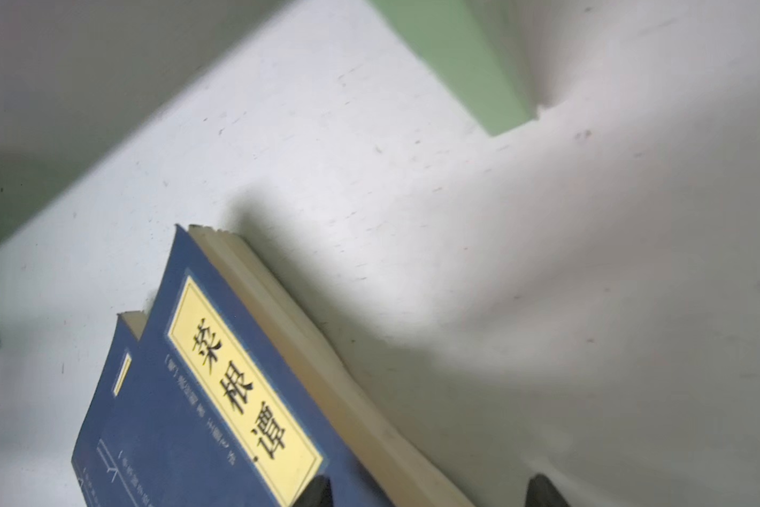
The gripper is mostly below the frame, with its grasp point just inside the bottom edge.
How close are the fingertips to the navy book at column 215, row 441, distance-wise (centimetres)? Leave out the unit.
10.1

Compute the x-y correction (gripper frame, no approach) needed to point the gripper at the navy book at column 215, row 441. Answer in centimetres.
left 8.5; down 3.1

